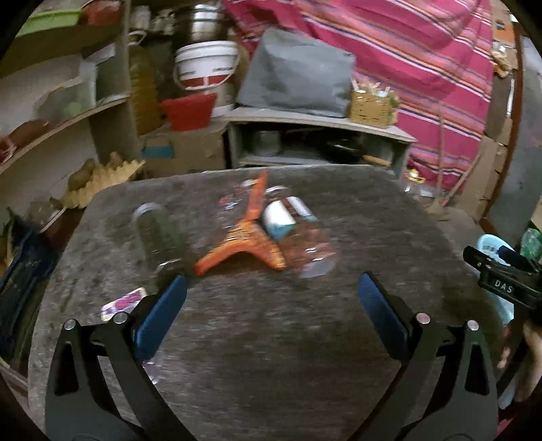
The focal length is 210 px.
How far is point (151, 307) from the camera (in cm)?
7.2
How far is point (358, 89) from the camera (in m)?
0.666
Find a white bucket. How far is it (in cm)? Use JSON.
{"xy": [206, 64], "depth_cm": 69.1}
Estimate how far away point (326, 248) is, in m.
0.223
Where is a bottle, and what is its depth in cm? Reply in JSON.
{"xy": [290, 224], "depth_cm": 24.4}
